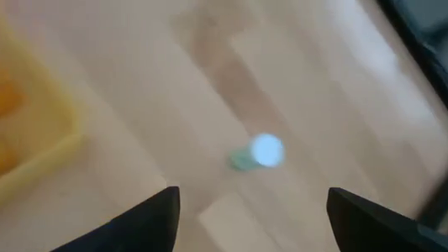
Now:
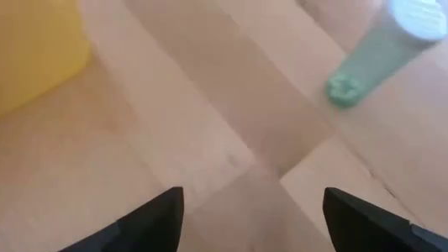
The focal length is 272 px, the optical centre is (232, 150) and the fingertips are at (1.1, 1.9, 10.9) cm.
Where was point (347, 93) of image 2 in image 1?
[243, 164]
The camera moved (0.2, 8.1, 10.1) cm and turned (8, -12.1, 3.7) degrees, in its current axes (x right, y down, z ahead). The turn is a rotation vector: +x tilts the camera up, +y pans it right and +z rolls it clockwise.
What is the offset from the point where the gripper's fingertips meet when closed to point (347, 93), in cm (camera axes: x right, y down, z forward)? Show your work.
In image 1: (243, 164)
Lens distortion: small
Corrected for the turn = (243, 164) rotated by (-8, 12.1, -3.7) degrees = (305, 201)
Parallax in y = 201 - 93 = 108 px
Pixels from centre = 201 - 150 = 51 px
Depth = (focal length * move down - pixels from centre * move ahead) / parallax = (272 * 8.1 - 51 * 10.1) / 108 = (2203.2 - 515.1) / 108 = 1688.1 / 108 = 15.6 cm
Right of the camera = (x - centre x) * depth / focal length = (347 - 232) * 15.6 / 272 = 6.6 cm
Down from the camera = (y - centre y) * depth / focal length = (93 - 150) * 15.6 / 272 = -3.3 cm
Offset = (right, down, depth) - fingertips = (6.6, -3.3, 15.6) - (1.1, 1.9, 10.9) = (5.5, -5.2, 4.7) cm
Between the fingers? no
